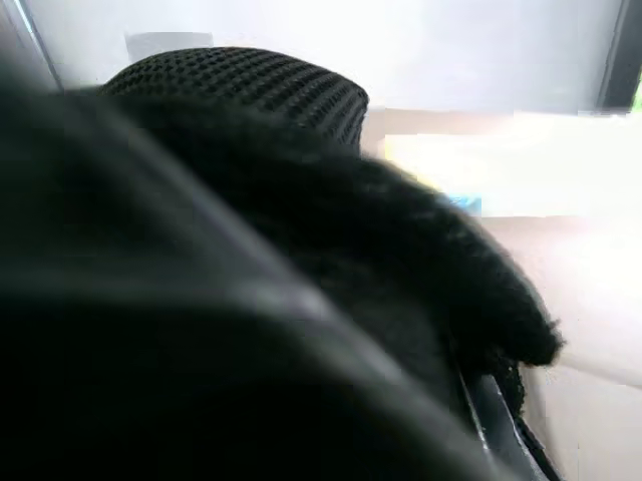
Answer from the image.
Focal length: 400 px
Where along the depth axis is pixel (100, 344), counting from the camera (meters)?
about 0.055 m
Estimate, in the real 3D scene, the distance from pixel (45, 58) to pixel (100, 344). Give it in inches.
about 37.5 in
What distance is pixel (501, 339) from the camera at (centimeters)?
about 7.1 cm
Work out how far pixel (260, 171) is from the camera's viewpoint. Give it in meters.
about 0.064 m
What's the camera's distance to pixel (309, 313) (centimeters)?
about 6.1 cm
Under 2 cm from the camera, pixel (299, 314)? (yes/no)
no
